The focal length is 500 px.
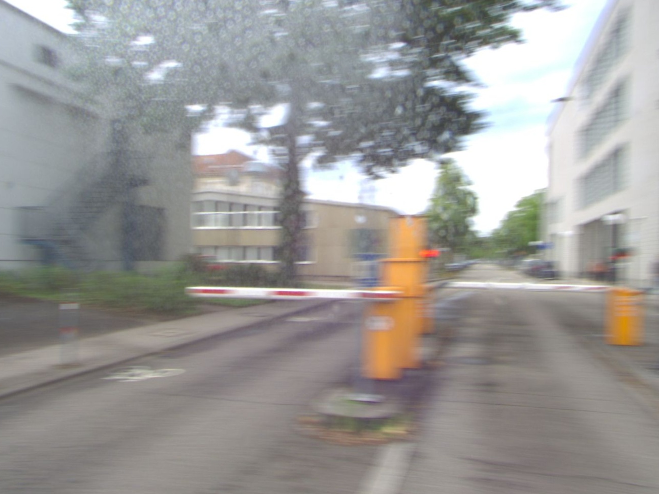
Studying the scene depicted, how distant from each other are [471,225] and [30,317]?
142 feet

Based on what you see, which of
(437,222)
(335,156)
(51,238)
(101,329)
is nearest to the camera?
(101,329)

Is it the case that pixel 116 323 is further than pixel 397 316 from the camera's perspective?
Yes

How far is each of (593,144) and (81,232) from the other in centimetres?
3987

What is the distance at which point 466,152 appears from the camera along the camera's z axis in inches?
796

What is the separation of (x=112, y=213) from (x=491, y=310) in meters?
14.2

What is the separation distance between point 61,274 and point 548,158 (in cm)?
6652

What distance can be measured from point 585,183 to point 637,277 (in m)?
17.0

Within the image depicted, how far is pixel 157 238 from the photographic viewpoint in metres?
22.1

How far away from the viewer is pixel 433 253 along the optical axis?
10.0m

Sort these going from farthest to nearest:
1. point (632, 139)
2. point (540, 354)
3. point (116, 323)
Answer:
point (632, 139) → point (116, 323) → point (540, 354)

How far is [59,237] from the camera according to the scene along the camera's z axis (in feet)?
55.5

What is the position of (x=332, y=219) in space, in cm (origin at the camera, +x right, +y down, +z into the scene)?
(16, -188, 3601)

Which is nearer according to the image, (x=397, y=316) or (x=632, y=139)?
(x=397, y=316)

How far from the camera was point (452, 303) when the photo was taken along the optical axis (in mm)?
17233

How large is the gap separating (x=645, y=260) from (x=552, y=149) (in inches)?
1629

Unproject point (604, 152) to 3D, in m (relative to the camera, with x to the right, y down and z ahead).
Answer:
(20.04, -6.62, 36.95)

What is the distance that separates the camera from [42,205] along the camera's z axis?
14.7m

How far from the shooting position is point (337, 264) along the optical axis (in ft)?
117

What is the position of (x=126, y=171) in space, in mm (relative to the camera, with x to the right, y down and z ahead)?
(-8107, -2876, 19788)

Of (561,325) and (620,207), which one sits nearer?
(561,325)

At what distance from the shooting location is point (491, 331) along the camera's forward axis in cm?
1042

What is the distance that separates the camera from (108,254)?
62.1 ft
